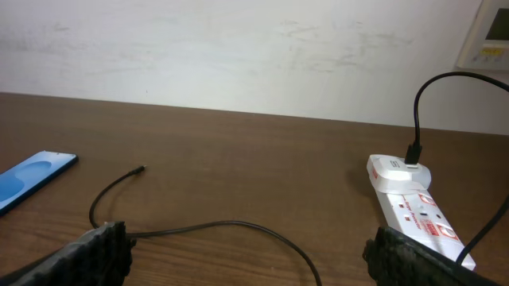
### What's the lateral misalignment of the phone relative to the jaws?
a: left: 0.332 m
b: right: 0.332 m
a

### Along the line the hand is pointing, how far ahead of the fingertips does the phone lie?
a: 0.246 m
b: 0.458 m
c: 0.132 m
a

